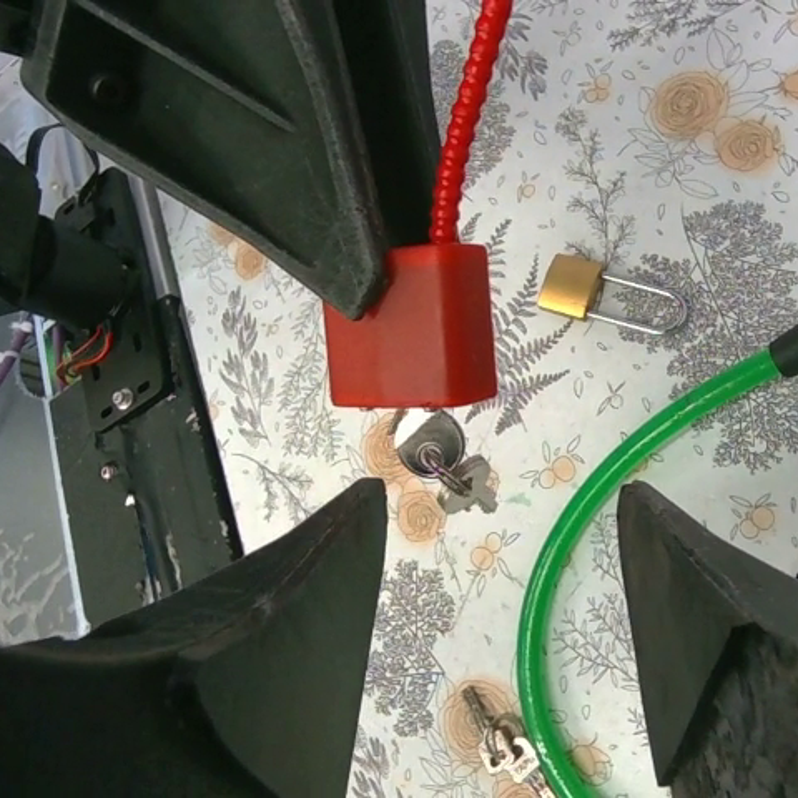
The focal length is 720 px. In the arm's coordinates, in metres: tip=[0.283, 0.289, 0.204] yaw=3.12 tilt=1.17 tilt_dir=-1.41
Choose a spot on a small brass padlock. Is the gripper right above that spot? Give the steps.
Small brass padlock: pixel (569, 295)
Where the gripper would land: (675, 551)
Offset right in the image ≈ -0.042 m
Offset up in the image ≈ 0.126 m
Image right, in the arm's axes = (cos(yaw), sin(yaw)) = (cos(3.12), sin(3.12)) = (-1.000, 0.022)
Image up, in the arm's axes = (-sin(yaw), cos(yaw)) = (-0.022, -1.000)
Move = offset right × image right + offset up × image up = -0.042 × (-1.000, 0.022) + 0.126 × (-0.022, -1.000) = (0.039, -0.127) m
New position = tip + move = (0.283, 0.289) + (0.039, -0.127) = (0.322, 0.162) m
Length of the move = √(0.039² + (-0.127)²) = 0.133 m
Lined up (within 0.02 m)? 0.133 ≥ 0.02, so no
